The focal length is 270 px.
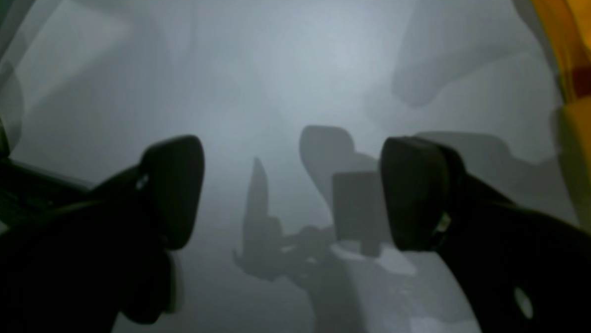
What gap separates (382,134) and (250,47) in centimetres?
9.5

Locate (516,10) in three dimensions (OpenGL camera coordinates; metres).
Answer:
(0.084, 0.059, -0.100)

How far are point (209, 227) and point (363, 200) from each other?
0.478 ft

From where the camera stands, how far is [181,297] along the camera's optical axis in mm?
303

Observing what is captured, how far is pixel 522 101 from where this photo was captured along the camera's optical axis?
107 mm

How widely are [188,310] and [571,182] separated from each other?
34.4cm

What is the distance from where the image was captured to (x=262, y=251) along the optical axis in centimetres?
21.5

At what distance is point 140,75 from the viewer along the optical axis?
0.224m

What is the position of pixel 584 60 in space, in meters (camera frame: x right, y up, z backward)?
(0.104, 0.038, -0.094)

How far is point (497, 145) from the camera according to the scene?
115 millimetres

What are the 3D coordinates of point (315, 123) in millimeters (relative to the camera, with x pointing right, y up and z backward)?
(12, 25, -158)

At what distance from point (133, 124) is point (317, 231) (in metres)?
0.194

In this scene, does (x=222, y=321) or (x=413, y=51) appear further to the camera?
(x=222, y=321)

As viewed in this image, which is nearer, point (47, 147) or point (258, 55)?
point (258, 55)

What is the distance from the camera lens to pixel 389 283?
166 millimetres

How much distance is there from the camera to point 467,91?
11.5 cm

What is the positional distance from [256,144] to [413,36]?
11.1cm

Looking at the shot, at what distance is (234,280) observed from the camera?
0.245 m

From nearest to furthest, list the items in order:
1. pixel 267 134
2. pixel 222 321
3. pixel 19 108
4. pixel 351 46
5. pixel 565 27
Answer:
1. pixel 565 27
2. pixel 351 46
3. pixel 267 134
4. pixel 222 321
5. pixel 19 108

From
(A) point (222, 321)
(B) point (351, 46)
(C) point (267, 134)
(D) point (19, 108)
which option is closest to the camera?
(B) point (351, 46)

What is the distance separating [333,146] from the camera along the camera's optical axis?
15.6 cm

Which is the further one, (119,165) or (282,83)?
(119,165)

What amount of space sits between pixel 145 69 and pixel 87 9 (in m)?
0.087
